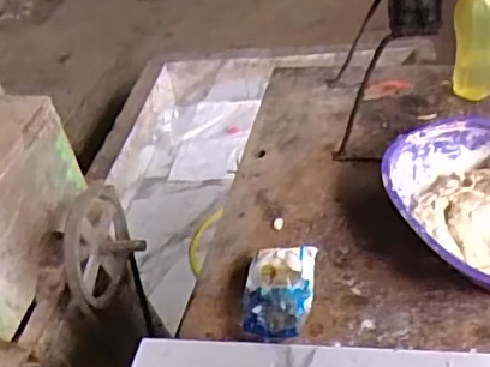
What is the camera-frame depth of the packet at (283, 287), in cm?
81.9
